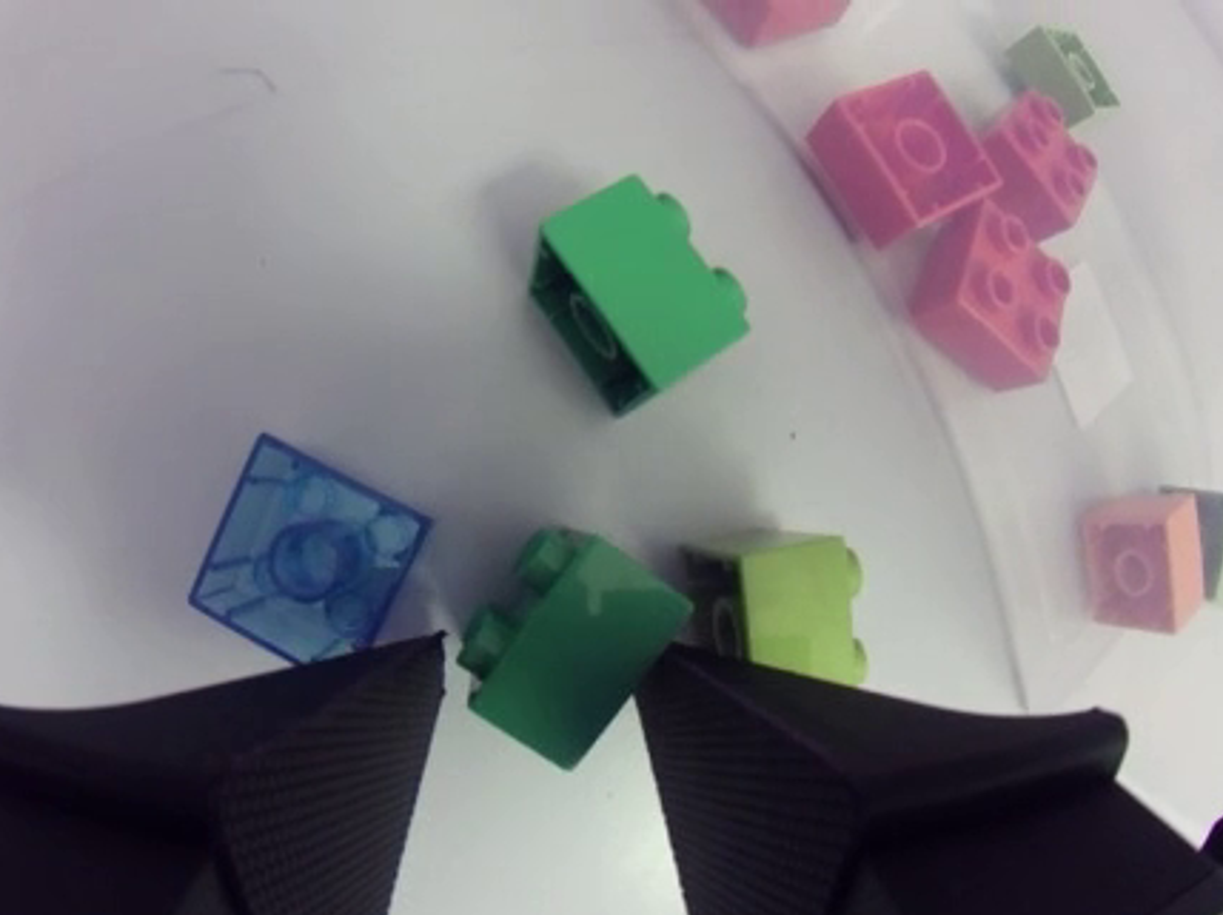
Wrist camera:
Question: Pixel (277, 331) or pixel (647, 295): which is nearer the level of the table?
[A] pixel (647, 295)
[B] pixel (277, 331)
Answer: B

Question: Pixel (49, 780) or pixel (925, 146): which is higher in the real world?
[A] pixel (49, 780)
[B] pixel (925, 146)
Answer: A

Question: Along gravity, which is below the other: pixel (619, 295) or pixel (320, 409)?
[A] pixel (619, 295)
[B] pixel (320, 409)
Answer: B

